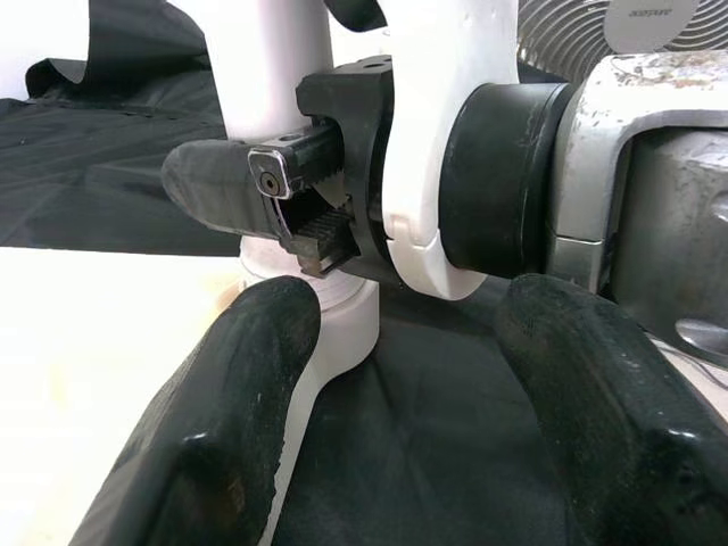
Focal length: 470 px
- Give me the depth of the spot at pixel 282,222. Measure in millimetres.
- about 114 mm
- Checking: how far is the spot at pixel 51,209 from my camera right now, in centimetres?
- about 27.8 cm
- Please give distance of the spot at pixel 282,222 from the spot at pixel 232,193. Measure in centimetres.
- about 2.0 cm
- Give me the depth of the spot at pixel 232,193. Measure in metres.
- about 0.124 m
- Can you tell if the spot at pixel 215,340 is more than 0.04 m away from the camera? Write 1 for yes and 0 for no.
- 1
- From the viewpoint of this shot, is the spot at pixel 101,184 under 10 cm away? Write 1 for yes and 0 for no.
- 0
